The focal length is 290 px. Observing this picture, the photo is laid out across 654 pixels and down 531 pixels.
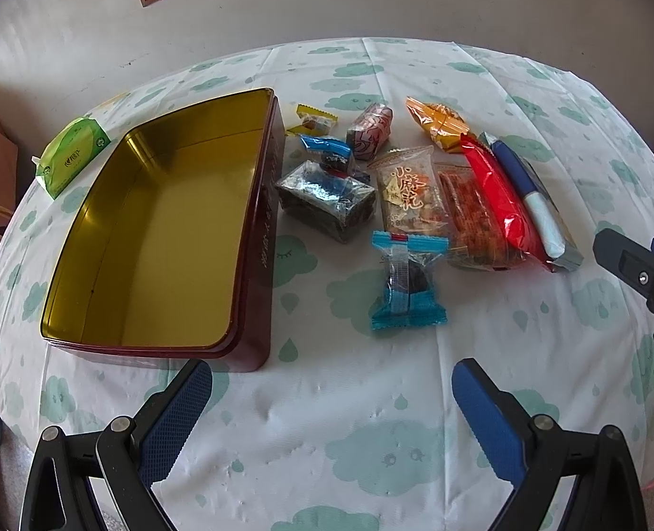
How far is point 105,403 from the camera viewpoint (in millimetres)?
154

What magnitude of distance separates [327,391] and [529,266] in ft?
0.535

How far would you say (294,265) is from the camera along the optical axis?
0.636ft

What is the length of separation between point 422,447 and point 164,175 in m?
0.326

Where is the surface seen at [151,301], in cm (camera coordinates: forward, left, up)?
(19.2, 13.3, -2.6)

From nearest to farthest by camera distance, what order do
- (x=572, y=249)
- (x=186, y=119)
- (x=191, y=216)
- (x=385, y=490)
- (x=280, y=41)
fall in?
(x=385, y=490), (x=572, y=249), (x=191, y=216), (x=186, y=119), (x=280, y=41)

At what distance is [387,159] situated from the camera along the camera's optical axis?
0.220 meters

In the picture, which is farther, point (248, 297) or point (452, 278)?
point (452, 278)

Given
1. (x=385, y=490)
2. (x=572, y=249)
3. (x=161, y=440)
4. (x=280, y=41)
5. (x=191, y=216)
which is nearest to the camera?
(x=161, y=440)

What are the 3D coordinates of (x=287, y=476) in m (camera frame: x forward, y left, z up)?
(0.128, 0.022, -0.115)

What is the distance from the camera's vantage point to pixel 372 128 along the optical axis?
0.703 feet

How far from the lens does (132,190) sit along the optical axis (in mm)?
262

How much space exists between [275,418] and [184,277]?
121 mm

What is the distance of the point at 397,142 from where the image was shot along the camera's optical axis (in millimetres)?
248

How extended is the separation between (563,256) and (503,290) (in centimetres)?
4.8

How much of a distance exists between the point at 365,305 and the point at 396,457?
0.092 meters

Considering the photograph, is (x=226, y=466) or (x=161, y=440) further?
(x=226, y=466)

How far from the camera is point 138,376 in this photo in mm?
164

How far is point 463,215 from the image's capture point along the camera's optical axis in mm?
172

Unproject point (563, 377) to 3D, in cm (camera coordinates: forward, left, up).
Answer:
(13.2, -15.3, -7.0)

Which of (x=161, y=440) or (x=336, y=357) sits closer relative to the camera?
(x=161, y=440)

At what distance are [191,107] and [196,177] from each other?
0.250 ft

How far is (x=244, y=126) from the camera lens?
10.76 inches
